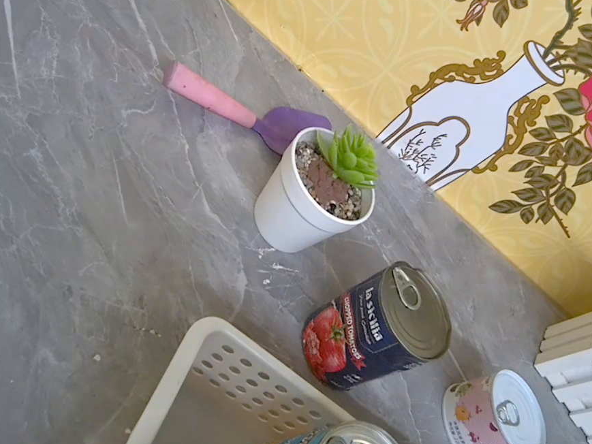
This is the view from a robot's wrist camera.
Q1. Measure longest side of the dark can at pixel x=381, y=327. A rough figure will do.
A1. Approximately 5 inches

